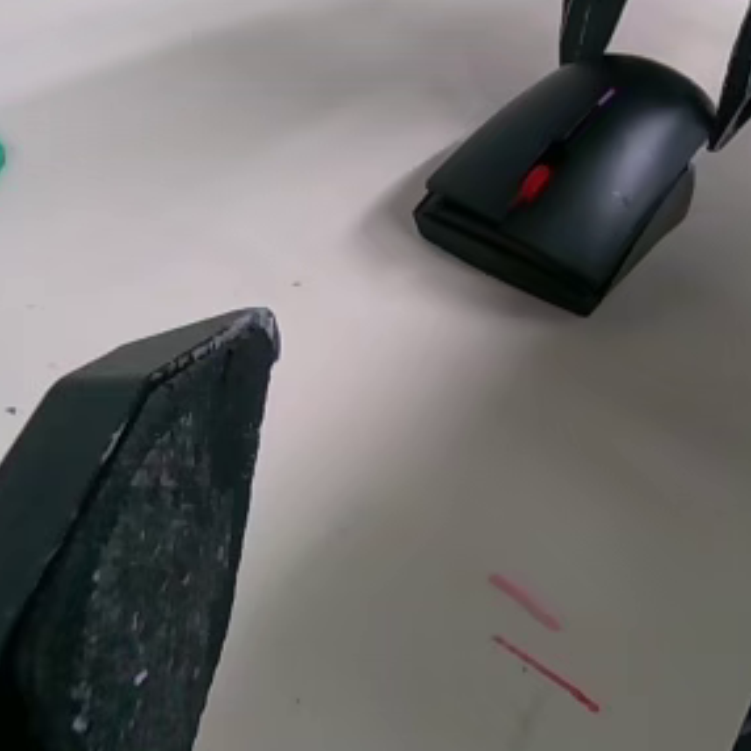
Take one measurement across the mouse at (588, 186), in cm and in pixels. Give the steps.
Physical size ≈ 5.7 cm
Edges: (506, 108), (652, 248)
Size in pixels = sqrt((652 - 506)^2 + (248 - 108)^2) = 202 px
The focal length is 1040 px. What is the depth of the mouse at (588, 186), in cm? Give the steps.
Distance from the camera = focal length * physical size / size in pixels = 1040 * 5.7 / 202 = 29.3 cm
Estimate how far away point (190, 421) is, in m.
0.080
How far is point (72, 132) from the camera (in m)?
0.271
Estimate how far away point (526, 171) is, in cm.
27.3
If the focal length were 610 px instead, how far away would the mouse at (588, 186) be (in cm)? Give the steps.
Distance from the camera = focal length * physical size / size in pixels = 610 * 5.7 / 202 = 17.2 cm
